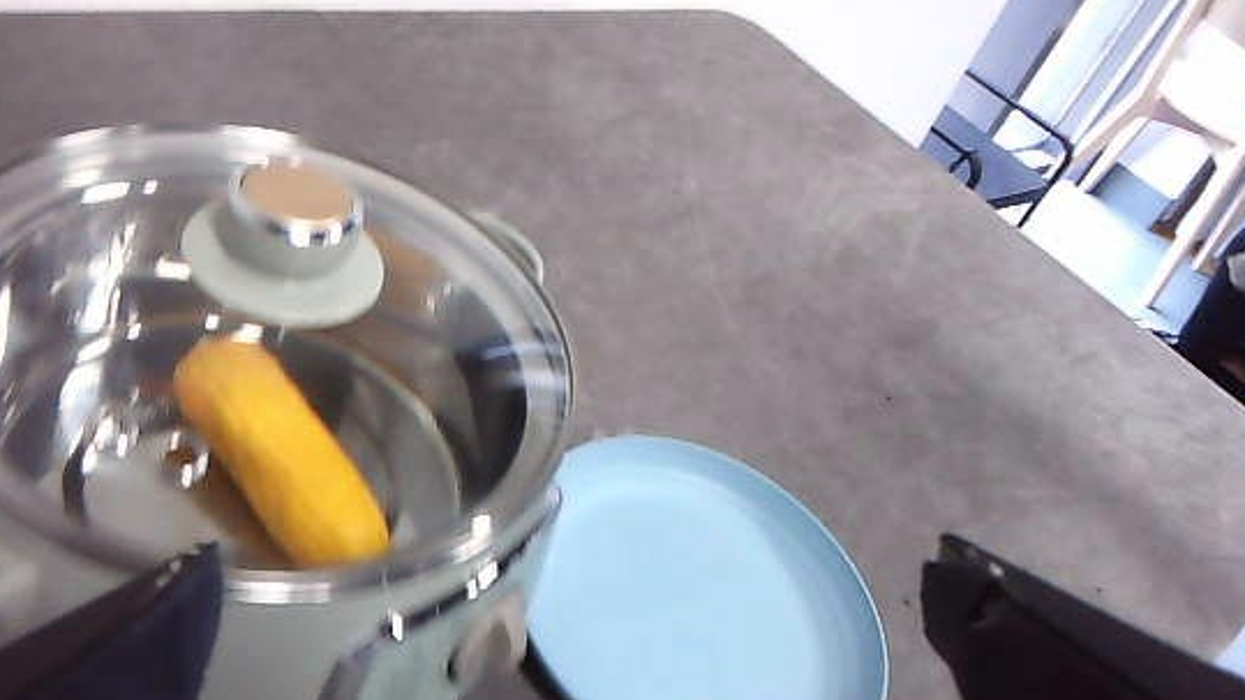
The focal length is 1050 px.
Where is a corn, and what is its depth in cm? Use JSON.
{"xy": [301, 486], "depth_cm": 40.9}
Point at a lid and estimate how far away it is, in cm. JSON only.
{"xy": [49, 301], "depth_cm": 42.5}
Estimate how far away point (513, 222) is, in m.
0.75
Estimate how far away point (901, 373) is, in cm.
76.7
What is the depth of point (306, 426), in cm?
42.8
